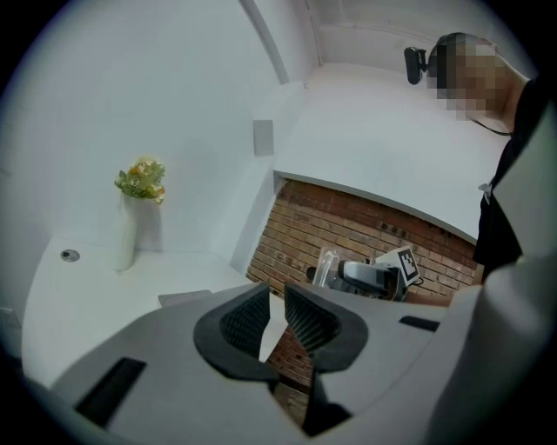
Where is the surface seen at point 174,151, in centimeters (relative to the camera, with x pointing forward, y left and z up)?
(40.5, 41.2, 27.9)

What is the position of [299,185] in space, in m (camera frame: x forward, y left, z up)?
(0.890, -0.150, 0.252)

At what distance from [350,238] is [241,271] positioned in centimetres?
72.9

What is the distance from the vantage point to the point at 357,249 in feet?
2.243

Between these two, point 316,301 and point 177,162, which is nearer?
point 316,301

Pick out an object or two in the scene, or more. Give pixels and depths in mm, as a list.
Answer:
- cup [325, 268]: 162 mm

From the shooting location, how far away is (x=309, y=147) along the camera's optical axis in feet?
2.458

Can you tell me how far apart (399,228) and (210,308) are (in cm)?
93.5

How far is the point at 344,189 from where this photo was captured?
2.220ft

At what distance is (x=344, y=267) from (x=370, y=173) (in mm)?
691

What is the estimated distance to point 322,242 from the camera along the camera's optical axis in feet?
2.500

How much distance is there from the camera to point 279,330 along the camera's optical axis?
361 millimetres

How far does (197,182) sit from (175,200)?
13.2cm

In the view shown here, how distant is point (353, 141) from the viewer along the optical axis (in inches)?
25.91

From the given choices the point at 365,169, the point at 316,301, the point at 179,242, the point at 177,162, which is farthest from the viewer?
the point at 365,169

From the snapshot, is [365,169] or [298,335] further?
[365,169]

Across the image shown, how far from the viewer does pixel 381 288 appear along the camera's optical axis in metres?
0.145

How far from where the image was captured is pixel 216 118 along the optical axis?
1.629 ft
